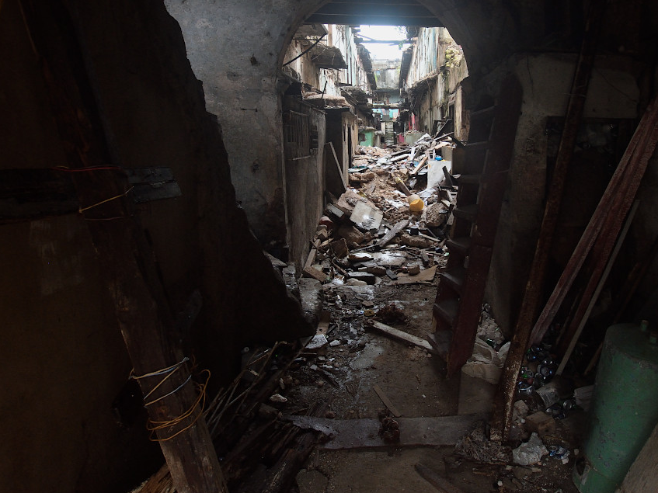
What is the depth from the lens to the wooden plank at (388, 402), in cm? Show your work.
Opposite edges: (374, 384), (398, 417)
Real size across the view ≈ 38.8 cm
Size in pixels = √((398 − 374)² + (417 − 384)²) = 41 px
Focal length ≈ 350 px
Depth = focal length × real size / size in pixels = 350 × 38.8 / 41 = 331.2 cm
